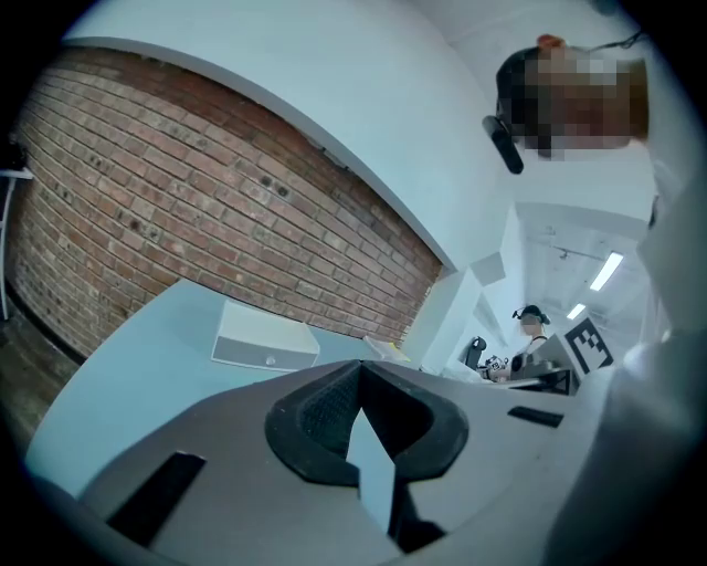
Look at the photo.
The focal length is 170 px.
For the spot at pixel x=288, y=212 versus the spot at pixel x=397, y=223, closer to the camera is the spot at pixel x=288, y=212.
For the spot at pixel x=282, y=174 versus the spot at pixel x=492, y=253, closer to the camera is the spot at pixel x=282, y=174.
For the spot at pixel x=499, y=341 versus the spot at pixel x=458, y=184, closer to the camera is the spot at pixel x=458, y=184.
